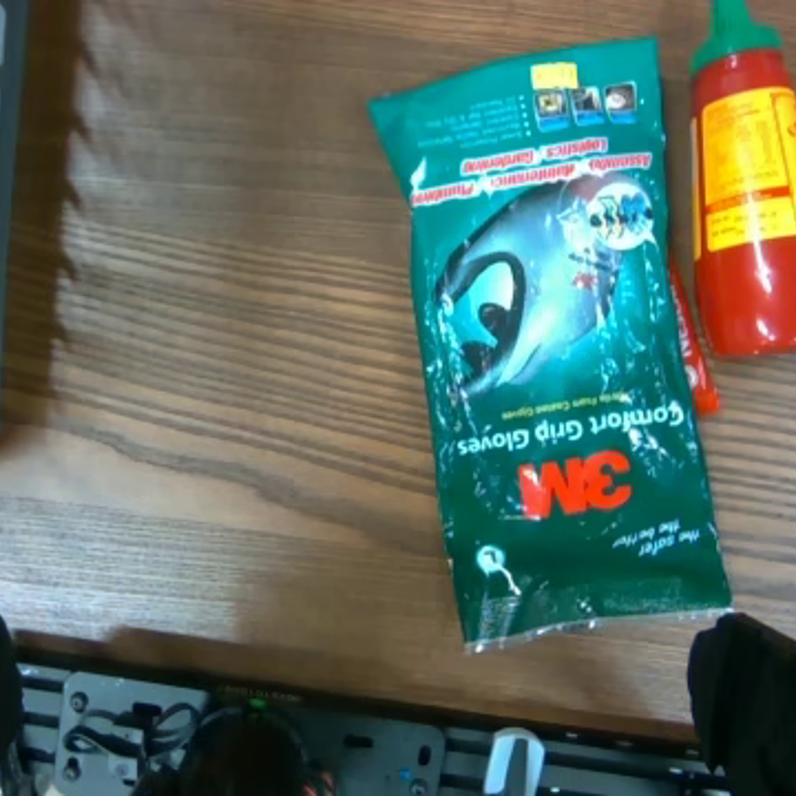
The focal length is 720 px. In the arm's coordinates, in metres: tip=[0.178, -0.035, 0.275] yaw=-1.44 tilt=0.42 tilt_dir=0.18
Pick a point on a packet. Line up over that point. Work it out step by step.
Packet: at (525, 142)
Where the gripper would land: (375, 440)
Error right in the image ≈ 0.069 m
Error up in the image ≈ 0.146 m
Image right, in the arm's axes = (cos(yaw), sin(yaw)) = (cos(-1.44), sin(-1.44)) = (0.130, -0.991)
Image up, in the arm's axes = (-sin(yaw), cos(yaw)) = (0.991, 0.130)
Move = error right * image right + error up * image up = 0.069 * (0.130, -0.991) + 0.146 * (0.991, 0.130) = (0.154, -0.049) m
Goal = tip + move = (0.178, -0.035) + (0.154, -0.049) = (0.332, -0.084) m
Distance to move = sqrt(0.154^2 + (-0.049)^2) = 0.162 m
Lined up before moving (within 0.02 m)? 0.162 >= 0.02, so no
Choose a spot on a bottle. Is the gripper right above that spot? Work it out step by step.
Bottle: at (766, 268)
Where the gripper would land: (375, 440)
Error right in the image ≈ 0.175 m
Error up in the image ≈ 0.086 m
Image right, in the arm's axes = (cos(yaw), sin(yaw)) = (cos(-1.44), sin(-1.44)) = (0.130, -0.991)
Image up, in the arm's axes = (-sin(yaw), cos(yaw)) = (0.991, 0.130)
Move = error right * image right + error up * image up = 0.175 * (0.130, -0.991) + 0.086 * (0.991, 0.130) = (0.108, -0.162) m
Goal = tip + move = (0.178, -0.035) + (0.108, -0.162) = (0.286, -0.197) m
Distance to move = sqrt(0.108^2 + (-0.162)^2) = 0.195 m
Lined up (within 0.02 m)? 0.195 >= 0.02, so no
